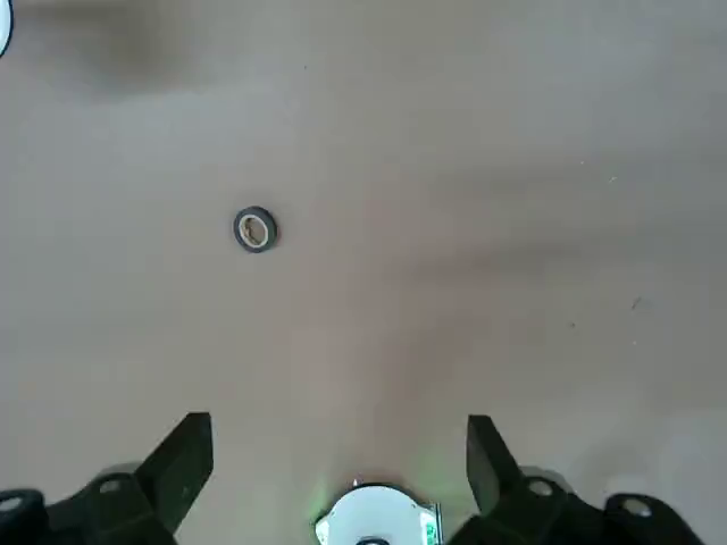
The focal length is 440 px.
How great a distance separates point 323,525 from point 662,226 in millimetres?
641

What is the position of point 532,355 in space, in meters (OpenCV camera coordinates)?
(0.228, 0.106, 0.603)

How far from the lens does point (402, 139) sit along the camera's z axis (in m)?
0.516

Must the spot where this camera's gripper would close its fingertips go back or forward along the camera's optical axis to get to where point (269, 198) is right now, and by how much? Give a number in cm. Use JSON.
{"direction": "forward", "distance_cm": 38.1}

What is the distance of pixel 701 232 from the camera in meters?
0.549

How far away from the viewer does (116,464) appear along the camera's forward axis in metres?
0.661

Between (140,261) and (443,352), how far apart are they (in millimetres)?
416

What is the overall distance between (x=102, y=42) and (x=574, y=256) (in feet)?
2.001

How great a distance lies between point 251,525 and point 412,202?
564 millimetres

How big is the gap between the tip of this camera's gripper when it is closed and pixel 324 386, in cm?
47.5

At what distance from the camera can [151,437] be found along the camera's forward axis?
0.645 meters

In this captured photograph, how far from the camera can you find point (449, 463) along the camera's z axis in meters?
0.657

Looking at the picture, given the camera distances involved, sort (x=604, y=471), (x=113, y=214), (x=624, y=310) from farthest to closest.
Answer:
(x=604, y=471)
(x=624, y=310)
(x=113, y=214)

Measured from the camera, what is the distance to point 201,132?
514 mm

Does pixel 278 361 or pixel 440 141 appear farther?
pixel 278 361

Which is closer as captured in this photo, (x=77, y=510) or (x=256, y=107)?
(x=77, y=510)

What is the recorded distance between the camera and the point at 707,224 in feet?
1.790

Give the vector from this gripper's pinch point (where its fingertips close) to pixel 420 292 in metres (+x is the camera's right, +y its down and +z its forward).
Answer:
(0.080, -0.033, 0.419)

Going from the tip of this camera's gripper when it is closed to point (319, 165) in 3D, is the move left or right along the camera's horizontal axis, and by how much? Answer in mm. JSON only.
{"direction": "left", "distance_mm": 46}

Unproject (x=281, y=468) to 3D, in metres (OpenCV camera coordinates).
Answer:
(-0.127, 0.286, 0.662)

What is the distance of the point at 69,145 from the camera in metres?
0.520

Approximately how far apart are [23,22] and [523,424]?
79.4 cm

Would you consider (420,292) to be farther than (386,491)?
No

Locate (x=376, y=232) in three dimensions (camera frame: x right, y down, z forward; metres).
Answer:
(0.014, -0.058, 0.550)

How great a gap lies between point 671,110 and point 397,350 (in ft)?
1.435

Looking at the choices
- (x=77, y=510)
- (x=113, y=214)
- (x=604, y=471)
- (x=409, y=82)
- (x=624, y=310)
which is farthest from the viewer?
(x=604, y=471)

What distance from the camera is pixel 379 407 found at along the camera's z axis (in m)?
0.627
